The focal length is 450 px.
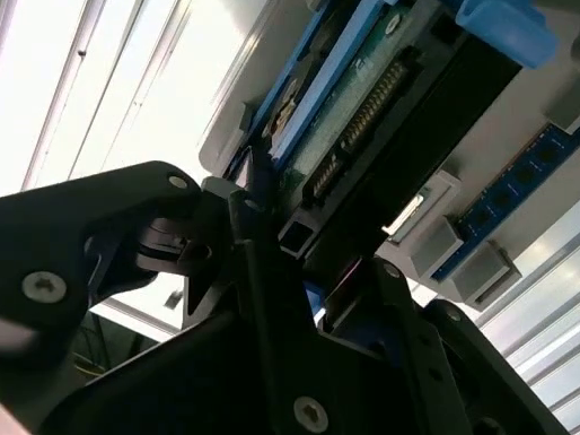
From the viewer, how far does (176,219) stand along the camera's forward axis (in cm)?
10.3

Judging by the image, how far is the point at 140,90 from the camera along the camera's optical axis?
24.8 centimetres

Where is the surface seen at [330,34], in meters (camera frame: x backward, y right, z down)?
(-0.167, 0.015, -0.068)

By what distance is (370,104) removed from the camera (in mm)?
103

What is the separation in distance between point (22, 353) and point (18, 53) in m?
0.235

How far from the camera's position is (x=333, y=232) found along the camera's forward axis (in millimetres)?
108

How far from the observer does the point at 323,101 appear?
13.7cm

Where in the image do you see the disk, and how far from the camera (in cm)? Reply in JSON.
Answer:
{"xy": [390, 99], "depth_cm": 9.9}

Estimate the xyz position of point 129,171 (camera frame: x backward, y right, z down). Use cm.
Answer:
(-10.1, -3.7, -1.1)

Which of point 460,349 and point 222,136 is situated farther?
point 222,136

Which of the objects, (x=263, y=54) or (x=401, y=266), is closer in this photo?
(x=263, y=54)

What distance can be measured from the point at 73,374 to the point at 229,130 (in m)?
0.191

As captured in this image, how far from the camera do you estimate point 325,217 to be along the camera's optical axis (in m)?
0.107

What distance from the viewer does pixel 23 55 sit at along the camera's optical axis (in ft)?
0.778

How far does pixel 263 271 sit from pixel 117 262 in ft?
0.113

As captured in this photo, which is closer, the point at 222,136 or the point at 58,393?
the point at 58,393

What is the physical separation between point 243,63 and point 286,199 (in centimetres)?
14.5

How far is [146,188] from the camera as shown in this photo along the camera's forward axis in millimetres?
98
